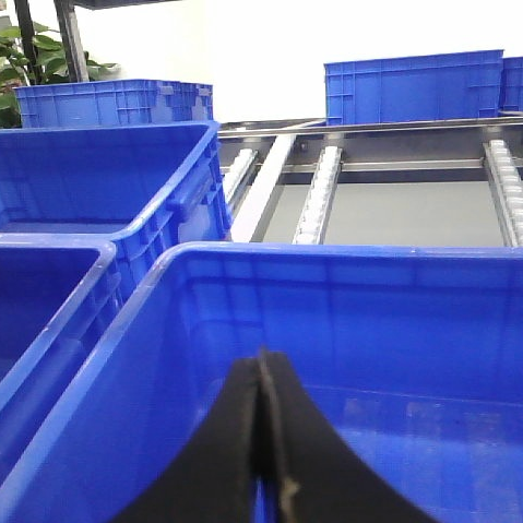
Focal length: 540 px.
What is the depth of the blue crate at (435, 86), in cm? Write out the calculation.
True size ≈ 42.0 cm
Opposite edges: (326, 92), (498, 83)
Size in pixels = √((498 - 326)² + (92 - 83)²) = 172 px
Depth = focal length × true size / size in pixels = 540 × 42.0 / 172 = 131.9 cm
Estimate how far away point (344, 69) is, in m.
1.420
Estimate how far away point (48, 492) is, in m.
0.306
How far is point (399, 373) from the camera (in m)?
0.494
